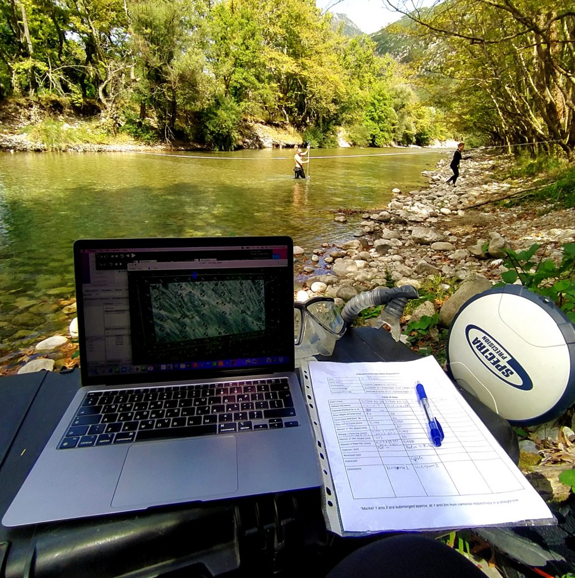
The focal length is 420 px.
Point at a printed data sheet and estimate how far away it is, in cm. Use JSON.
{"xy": [408, 455], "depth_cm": 47.3}
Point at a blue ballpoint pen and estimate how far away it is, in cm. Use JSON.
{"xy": [430, 416], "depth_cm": 51.7}
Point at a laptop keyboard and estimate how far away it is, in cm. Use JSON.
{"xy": [179, 412], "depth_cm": 52.1}
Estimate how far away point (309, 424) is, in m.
0.51
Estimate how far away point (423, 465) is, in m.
0.46
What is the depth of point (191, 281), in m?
0.57
